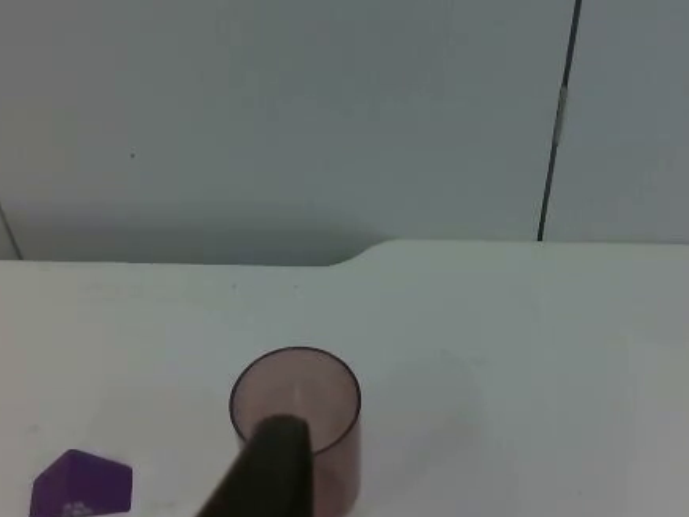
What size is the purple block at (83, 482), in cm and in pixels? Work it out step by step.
Actual span ≈ 5.9 cm
Edge pixels: (33, 488), (131, 477)
Span in the image = √((131 − 33)² + (488 − 477)²) = 99 px
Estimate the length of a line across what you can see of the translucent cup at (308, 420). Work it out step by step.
Actual span ≈ 9.0 cm
Edge pixels: (255, 361), (359, 478)
Span in the image = √((359 − 255)² + (478 − 361)²) = 157 px
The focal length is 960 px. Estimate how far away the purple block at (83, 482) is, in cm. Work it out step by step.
Distance from the camera = focal length × actual span / span in the image = 960 × 5.9 / 99 = 57.2 cm
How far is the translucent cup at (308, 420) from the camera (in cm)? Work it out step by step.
Distance from the camera = focal length × actual span / span in the image = 960 × 9.0 / 157 = 55.0 cm
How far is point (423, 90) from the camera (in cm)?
61.3
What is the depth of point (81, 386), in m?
0.637
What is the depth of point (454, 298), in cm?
68.3
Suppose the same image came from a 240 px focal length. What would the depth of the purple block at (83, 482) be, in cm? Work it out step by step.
Distance from the camera = focal length × actual span / span in the image = 240 × 5.9 / 99 = 14.3 cm
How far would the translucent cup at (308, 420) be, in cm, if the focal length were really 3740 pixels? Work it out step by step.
Distance from the camera = focal length × actual span / span in the image = 3740 × 9.0 / 157 = 214.4 cm
